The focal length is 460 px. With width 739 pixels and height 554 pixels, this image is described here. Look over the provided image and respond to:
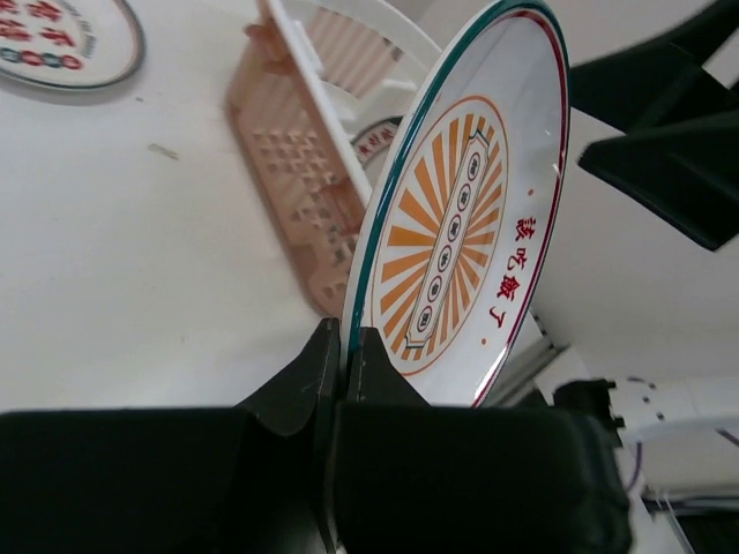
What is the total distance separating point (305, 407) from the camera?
0.08m

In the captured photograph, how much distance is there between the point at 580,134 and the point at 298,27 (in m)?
0.51

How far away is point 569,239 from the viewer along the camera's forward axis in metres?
0.82

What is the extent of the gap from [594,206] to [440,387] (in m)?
0.68

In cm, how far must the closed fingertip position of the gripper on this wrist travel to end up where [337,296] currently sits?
32.4

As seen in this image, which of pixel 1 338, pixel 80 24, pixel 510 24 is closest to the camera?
pixel 510 24

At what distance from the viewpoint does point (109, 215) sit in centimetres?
40.4

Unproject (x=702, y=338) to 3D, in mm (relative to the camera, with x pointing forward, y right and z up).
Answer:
(717, 532, -92)

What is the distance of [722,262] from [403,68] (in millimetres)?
560

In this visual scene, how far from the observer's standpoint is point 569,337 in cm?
86.1

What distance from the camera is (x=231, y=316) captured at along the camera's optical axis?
440 millimetres

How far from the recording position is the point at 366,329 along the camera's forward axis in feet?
0.44

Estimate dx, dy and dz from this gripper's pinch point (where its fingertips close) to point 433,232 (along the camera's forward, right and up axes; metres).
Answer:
(0.035, 0.032, 0.036)

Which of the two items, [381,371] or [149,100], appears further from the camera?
[149,100]

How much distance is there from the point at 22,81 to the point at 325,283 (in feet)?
1.07

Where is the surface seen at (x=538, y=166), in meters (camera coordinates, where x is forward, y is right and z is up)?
(0.243, 0.091, 0.062)

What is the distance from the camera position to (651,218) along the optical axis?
28.76 inches

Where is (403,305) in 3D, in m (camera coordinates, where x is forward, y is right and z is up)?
(0.181, 0.014, -0.010)

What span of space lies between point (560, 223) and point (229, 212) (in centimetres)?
60.8

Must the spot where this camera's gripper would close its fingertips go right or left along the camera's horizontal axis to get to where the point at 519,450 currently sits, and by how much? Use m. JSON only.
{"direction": "right", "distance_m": 0.017}

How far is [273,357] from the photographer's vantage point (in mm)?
450

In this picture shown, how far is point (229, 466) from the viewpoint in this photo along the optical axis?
40mm

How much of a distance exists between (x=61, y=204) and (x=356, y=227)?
251 millimetres

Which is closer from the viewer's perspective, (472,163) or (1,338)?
(472,163)

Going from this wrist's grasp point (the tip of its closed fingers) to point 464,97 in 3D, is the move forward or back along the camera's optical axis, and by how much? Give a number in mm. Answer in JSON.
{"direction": "forward", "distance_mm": 18}

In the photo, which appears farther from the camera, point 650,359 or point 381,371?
point 650,359

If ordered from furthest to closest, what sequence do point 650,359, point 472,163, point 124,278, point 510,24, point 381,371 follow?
point 650,359 → point 124,278 → point 472,163 → point 510,24 → point 381,371
